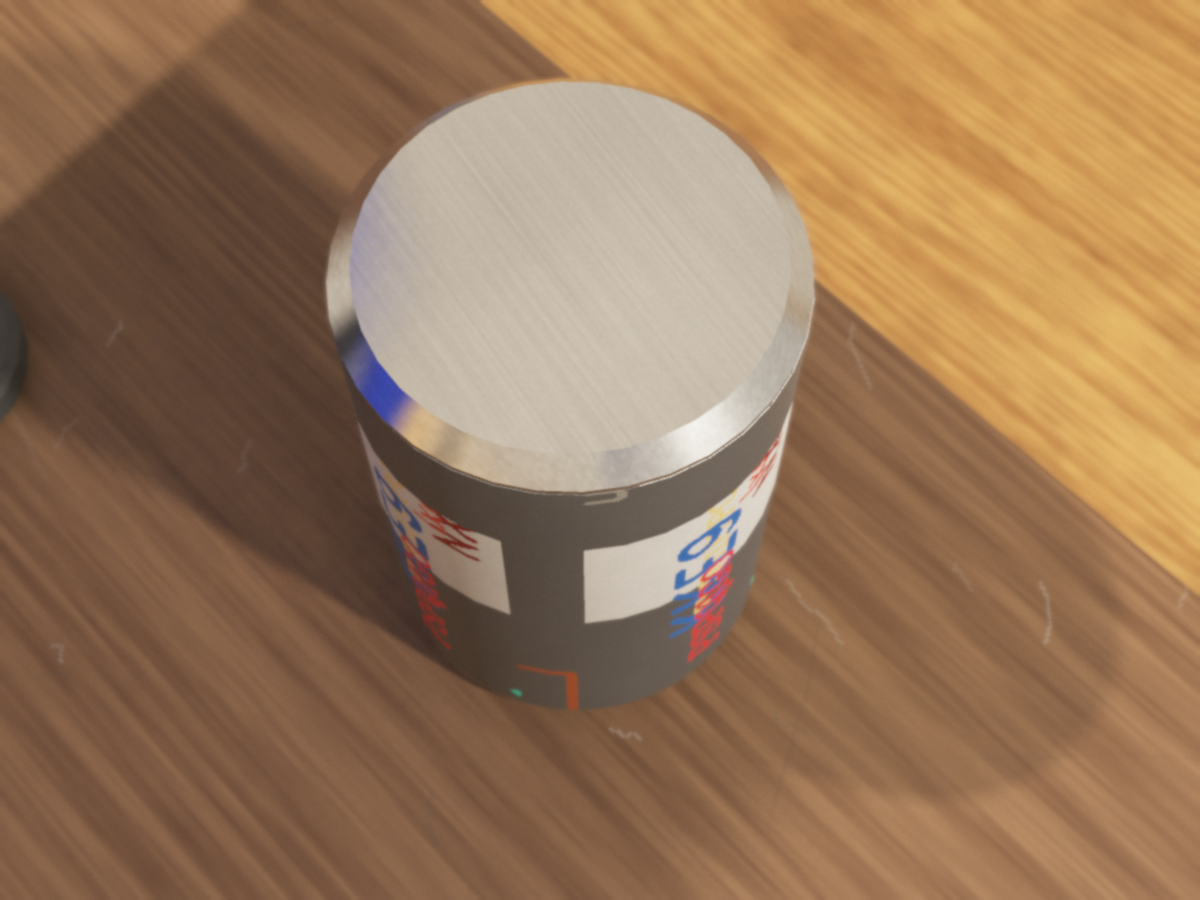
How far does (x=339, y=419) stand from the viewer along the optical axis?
0.357 metres

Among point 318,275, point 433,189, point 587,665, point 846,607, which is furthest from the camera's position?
point 318,275

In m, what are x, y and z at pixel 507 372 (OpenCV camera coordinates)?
(-0.013, -0.011, 0.236)

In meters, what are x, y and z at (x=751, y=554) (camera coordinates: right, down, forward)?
(0.028, 0.019, 0.301)

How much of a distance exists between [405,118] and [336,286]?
15.8 centimetres

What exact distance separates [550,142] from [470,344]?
1.49 inches

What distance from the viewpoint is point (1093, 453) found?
1237 millimetres

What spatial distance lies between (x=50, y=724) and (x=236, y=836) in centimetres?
4.5

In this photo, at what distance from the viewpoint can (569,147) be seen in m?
0.254

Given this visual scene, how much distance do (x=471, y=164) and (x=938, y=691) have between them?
14.9 cm

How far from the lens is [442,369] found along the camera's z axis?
0.775 feet

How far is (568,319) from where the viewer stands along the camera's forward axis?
0.787 ft

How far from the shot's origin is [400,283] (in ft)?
0.796

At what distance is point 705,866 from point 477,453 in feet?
0.393

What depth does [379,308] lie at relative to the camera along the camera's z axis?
241 millimetres

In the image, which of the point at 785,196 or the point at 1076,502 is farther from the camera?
the point at 1076,502

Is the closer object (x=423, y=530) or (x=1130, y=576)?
(x=423, y=530)

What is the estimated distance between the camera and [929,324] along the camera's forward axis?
1.288 meters

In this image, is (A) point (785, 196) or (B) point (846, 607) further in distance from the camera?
(B) point (846, 607)

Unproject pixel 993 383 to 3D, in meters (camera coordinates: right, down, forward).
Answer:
(0.304, -0.051, 1.264)

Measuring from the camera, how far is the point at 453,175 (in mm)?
251

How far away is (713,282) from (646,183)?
20mm

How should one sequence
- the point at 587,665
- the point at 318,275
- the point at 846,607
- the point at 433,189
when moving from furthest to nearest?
the point at 318,275
the point at 846,607
the point at 587,665
the point at 433,189
